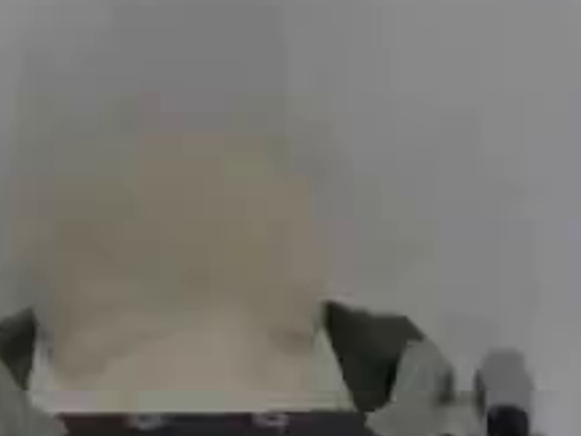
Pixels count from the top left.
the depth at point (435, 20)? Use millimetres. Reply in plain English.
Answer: Measured from the camera, point (435, 20) is 271 mm away.
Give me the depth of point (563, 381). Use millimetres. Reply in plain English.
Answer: In this image, the depth of point (563, 381) is roughly 297 mm.
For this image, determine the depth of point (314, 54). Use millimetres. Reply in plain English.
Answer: In camera coordinates, point (314, 54) has a depth of 256 mm.
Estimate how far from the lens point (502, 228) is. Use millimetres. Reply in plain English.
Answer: Relative to the camera, point (502, 228) sits at a depth of 285 mm.
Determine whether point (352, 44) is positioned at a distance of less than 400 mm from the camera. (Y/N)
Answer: Y.
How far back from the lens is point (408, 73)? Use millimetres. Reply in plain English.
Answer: The camera depth at point (408, 73) is 269 mm.
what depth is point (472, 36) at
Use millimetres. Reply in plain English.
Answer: The depth of point (472, 36) is 276 mm.
